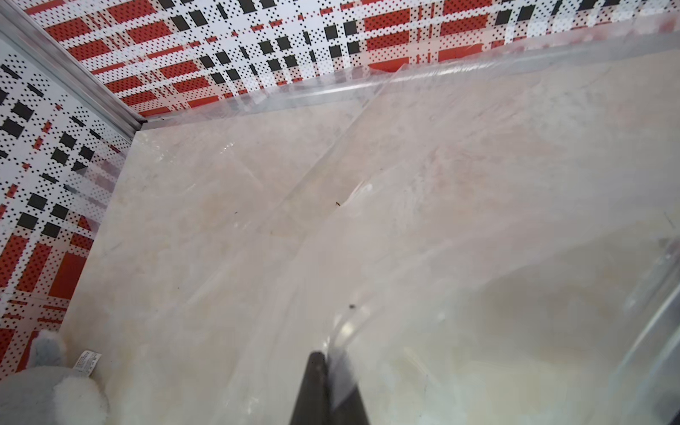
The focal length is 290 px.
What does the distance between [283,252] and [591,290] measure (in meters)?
0.340

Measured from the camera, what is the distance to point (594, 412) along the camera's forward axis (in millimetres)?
270

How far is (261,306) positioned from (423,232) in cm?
21.8

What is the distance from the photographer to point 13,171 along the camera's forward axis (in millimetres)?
391

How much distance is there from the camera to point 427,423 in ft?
0.939

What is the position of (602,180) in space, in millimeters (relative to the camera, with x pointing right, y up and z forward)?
(302, 35, 346)

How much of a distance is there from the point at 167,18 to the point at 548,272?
1.928 feet

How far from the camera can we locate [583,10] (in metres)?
0.422

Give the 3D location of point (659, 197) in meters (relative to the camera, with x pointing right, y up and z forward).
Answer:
(0.345, 0.016, 0.329)

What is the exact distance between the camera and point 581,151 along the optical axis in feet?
1.198

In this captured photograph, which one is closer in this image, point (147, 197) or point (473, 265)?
point (473, 265)

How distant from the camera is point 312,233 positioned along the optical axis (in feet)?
1.264

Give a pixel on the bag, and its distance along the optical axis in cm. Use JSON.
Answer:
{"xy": [466, 225], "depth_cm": 35.3}

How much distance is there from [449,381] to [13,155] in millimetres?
639

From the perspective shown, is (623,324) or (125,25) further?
(125,25)

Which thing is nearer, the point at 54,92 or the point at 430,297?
the point at 430,297

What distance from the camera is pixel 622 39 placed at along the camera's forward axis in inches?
17.26

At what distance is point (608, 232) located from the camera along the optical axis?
323 mm
